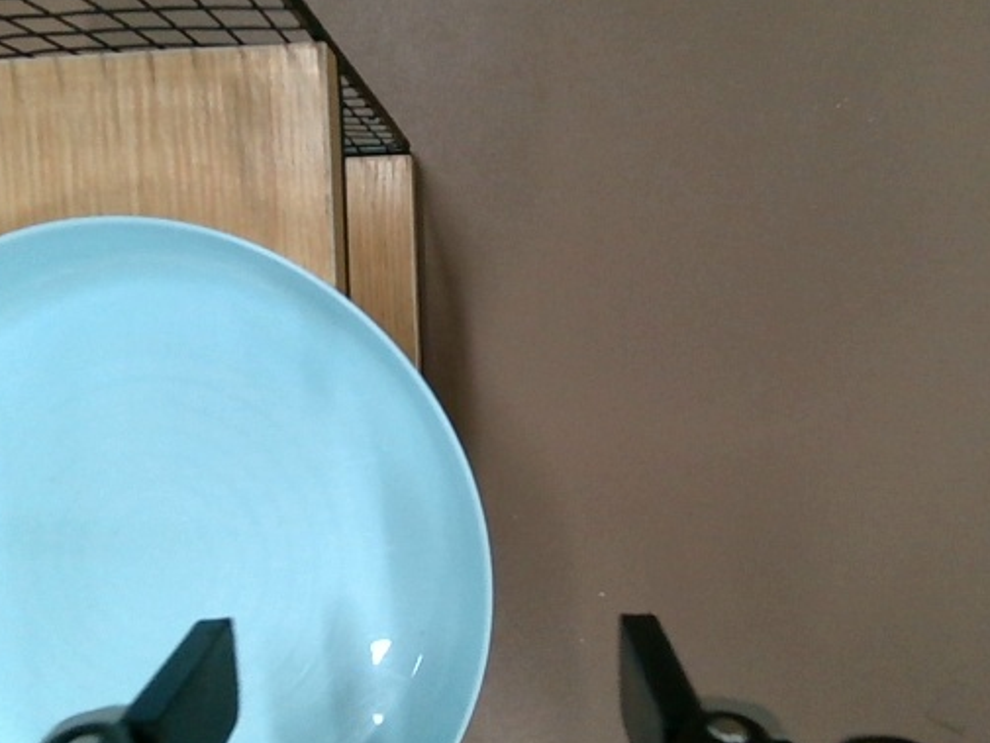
(1) Looking at the image, how far left or right of the fingertips is the plate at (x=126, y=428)? Use a full sentence.
Solution: For the fingers to line up with the plate, the hand should shift 3.3 inches left.
(2) How far to go forward till I'm level with the plate? Use a full sentence.
Solution: Along the gripper's pointing direction, the plate lies ahead of the fingertips by 1.8 inches.
